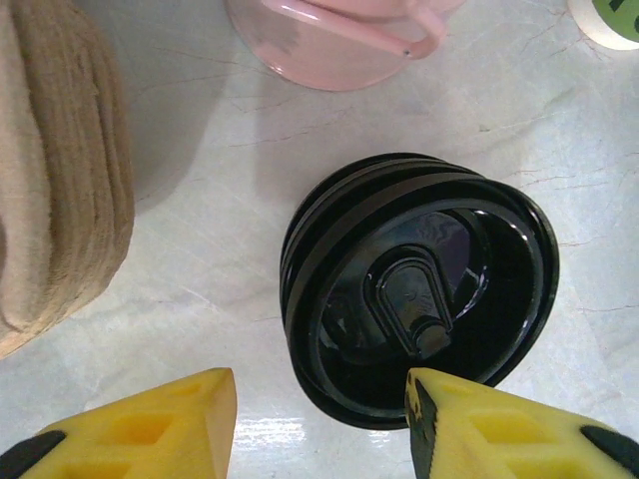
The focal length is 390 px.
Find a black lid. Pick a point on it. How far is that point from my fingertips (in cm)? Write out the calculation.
Where the fingertips would meet: pixel (321, 388), depth ≈ 9.3 cm
Black lid: pixel (420, 263), depth ≈ 13.0 cm
Forward = object depth - fingertip depth = 13.0 - 9.3 = 3.7 cm
Right of the fingertips ≈ 3.4 cm
Down from the fingertips ≈ -2.7 cm
Distance = sqrt(forward^2 + right^2 + down^2) = sqrt(3.7^2 + 3.4^2 + (-2.7)^2) = 5.7 cm
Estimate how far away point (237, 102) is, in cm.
16.1
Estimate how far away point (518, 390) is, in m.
0.19
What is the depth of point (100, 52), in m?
0.10
